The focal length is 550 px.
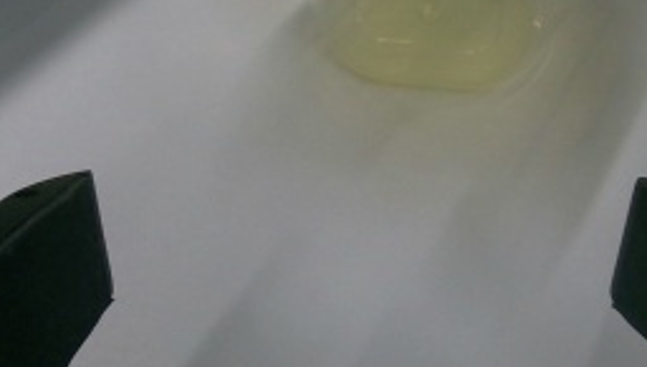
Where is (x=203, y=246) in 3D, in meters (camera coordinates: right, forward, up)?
(-0.031, 0.141, -0.016)

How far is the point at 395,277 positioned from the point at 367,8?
9.5 cm

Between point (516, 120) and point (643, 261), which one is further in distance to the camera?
point (516, 120)

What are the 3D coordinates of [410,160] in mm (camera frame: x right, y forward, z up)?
(24, 153, 6)

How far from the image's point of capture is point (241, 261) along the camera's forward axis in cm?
13.9

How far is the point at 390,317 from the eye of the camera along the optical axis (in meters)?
0.130

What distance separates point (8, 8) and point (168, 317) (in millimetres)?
129

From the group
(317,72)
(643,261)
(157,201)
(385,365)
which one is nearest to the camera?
(643,261)

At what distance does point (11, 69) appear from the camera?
0.574 ft

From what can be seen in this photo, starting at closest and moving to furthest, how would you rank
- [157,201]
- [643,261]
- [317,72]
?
[643,261], [157,201], [317,72]

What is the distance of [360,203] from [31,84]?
0.360ft

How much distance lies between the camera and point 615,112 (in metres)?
0.161

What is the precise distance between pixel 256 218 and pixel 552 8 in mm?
121

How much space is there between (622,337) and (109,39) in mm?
172

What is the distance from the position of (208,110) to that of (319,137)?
1.37 inches

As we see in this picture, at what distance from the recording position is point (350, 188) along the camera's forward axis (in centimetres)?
14.9

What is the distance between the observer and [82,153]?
157mm

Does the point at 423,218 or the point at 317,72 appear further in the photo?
the point at 317,72

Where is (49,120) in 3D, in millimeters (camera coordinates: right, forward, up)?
(-82, 164, 19)

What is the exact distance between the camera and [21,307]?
0.073 m

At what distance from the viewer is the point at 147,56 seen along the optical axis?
17.6 centimetres

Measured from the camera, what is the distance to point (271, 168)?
0.153 meters

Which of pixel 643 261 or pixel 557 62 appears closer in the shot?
pixel 643 261
